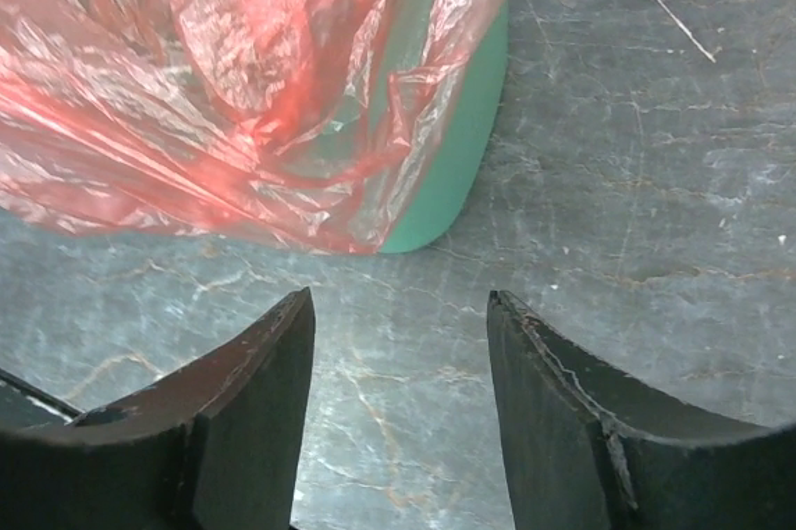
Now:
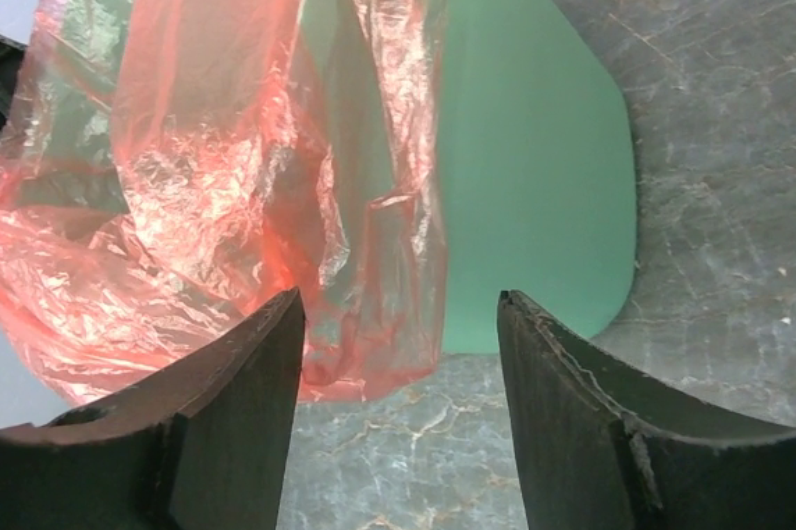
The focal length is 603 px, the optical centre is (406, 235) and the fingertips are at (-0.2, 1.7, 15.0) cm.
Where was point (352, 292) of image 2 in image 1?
[351, 147]
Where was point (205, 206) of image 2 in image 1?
[245, 2]
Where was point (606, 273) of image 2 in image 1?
[448, 204]
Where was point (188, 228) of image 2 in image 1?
[220, 18]
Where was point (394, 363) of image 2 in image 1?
[347, 228]
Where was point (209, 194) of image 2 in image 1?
out of view
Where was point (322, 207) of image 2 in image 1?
[352, 57]
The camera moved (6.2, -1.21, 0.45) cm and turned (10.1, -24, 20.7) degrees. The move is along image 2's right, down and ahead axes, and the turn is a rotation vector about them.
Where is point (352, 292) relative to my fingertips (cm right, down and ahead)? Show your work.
In image 1: (351, 147)
Lens distortion: small
Without the rotation = (351, 147) rotated by (-10.1, 24, -20.7) degrees = (596, 231)
Disparity in x = 596 - 352 = 244 px
Pixels from centre = 596 - 406 = 190 px
Depth = (focal length * move right - pixels from centre * move ahead) / disparity = (603 * 6.2 - 190 * 0.45) / 244 = (3738.6 - 85.5) / 244 = 3653.1 / 244 = 15.0 cm
Right of the camera = (x - centre x) * depth / focal length = (352 - 406) * 15.0 / 603 = -1.3 cm
Down from the camera = (y - centre y) * depth / focal length = (292 - 235) * 15.0 / 603 = 1.4 cm
From the fingertips = (right, down, depth) - fingertips = (-1.3, 1.4, 15.0) - (-0.2, 1.7, 15.0) = (-1.1, -0.3, 0.0) cm
Between the fingers? yes
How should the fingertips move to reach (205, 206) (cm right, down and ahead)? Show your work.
In image 1: (245, 2)
Lens distortion: small
Without the rotation = (245, 2) rotated by (-10.1, 24, -20.7) degrees = (451, 145)
Disparity in x = 451 - 205 = 246 px
Pixels from centre = 451 - 406 = 45 px
Depth = (focal length * move right - pixels from centre * move ahead) / disparity = (603 * 6.2 - 45 * 0.45) / 246 = (3738.6 - 20.25) / 246 = 3718.35 / 246 = 15.1 cm
Right of the camera = (x - centre x) * depth / focal length = (205 - 406) * 15.1 / 603 = -5.0 cm
Down from the camera = (y - centre y) * depth / focal length = (206 - 235) * 15.1 / 603 = -0.7 cm
From the fingertips = (right, down, depth) - fingertips = (-5.0, -0.7, 15.1) - (-0.2, 1.7, 15.0) = (-4.8, -2.4, 0.1) cm
Between the fingers? no
